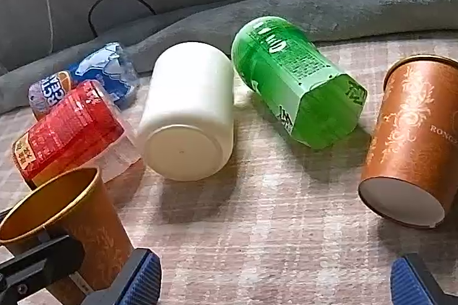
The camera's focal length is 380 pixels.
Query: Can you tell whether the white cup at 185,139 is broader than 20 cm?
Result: No
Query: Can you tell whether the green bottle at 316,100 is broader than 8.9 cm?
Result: No
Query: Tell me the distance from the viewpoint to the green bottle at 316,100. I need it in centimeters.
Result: I'd estimate 24.7 cm.
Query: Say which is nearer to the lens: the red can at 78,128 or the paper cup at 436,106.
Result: The closer one is the paper cup.
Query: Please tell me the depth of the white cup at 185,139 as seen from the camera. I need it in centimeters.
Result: Approximately 25.6 cm.
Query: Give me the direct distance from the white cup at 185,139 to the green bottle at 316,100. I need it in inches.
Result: Around 3.6 in, point to point.
